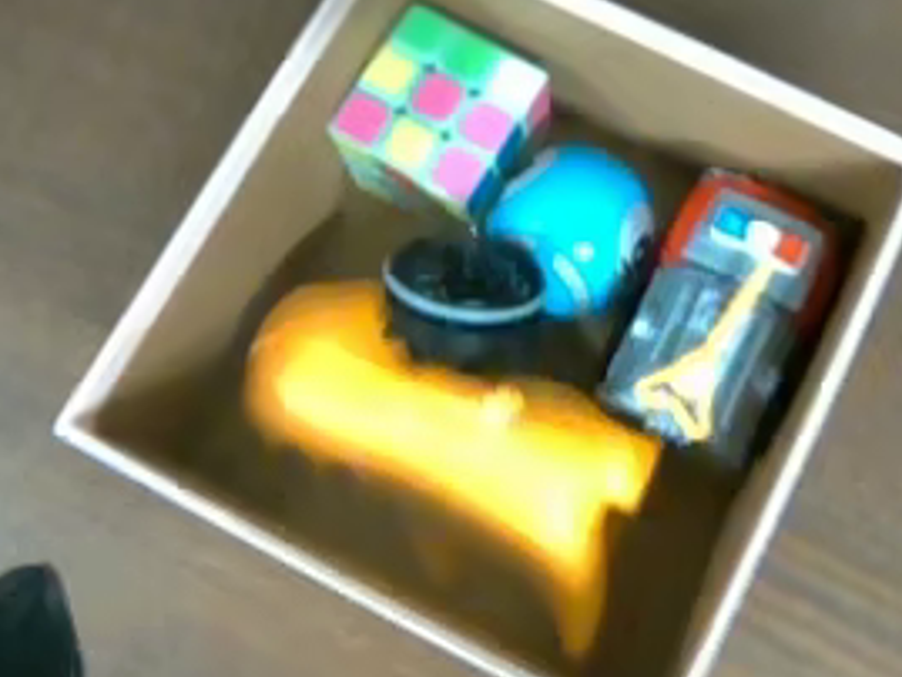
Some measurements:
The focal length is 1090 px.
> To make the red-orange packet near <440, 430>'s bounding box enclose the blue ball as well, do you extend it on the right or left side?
Right
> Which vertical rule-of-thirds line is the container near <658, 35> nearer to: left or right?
Right
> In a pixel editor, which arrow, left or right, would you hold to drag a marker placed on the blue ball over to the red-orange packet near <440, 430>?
Left
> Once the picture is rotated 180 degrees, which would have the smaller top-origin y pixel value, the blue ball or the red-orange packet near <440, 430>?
The red-orange packet
